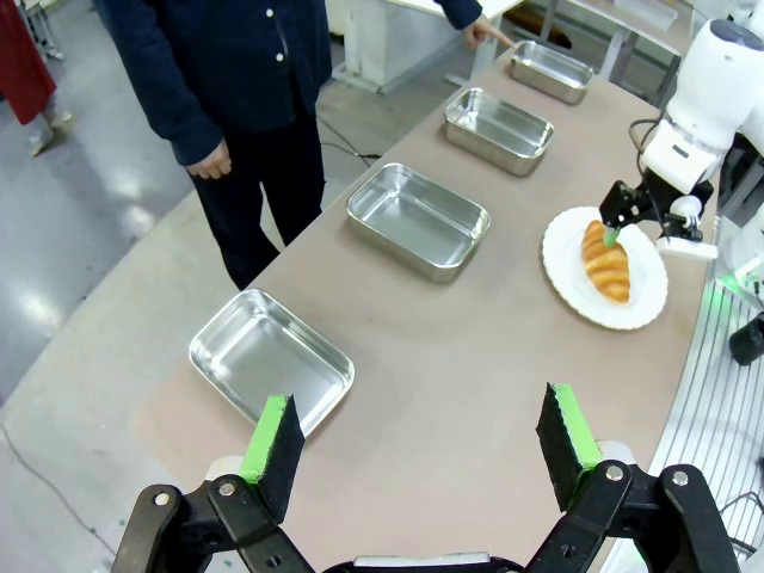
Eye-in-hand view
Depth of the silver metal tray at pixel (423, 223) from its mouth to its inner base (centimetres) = 4.1
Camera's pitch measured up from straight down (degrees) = 30
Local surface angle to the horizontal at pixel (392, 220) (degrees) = 5
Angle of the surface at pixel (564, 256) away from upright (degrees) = 86
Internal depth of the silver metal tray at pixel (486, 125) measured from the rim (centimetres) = 4.7
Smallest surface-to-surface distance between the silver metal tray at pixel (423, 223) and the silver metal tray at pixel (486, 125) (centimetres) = 13.2
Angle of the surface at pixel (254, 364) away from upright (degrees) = 83
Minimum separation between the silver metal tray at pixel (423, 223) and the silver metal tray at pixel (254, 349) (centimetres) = 15.0
